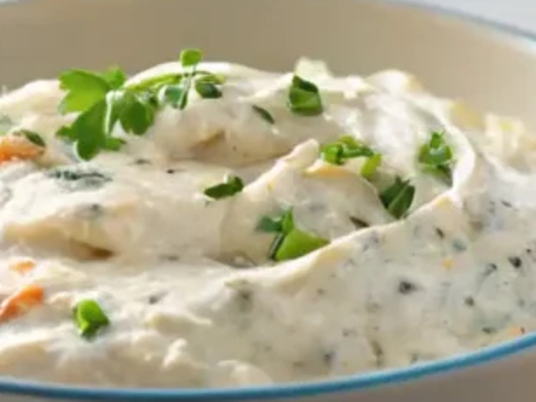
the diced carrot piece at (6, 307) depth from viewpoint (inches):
15.8
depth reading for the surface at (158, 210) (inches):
16.5
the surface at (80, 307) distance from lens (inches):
15.6
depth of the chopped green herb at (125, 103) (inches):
17.2
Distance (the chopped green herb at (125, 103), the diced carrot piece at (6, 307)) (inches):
2.0
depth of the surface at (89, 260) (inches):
16.4
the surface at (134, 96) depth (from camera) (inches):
17.3
